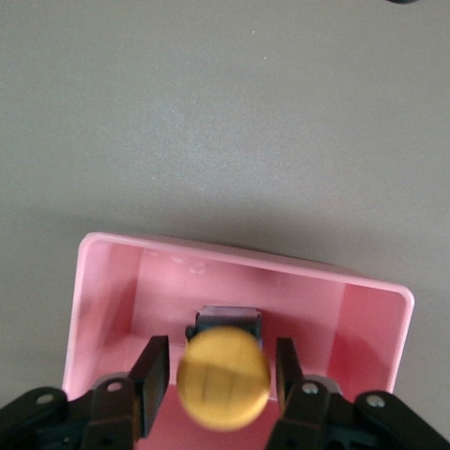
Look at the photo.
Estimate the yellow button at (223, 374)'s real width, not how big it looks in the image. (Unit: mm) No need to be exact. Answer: ~39 millimeters
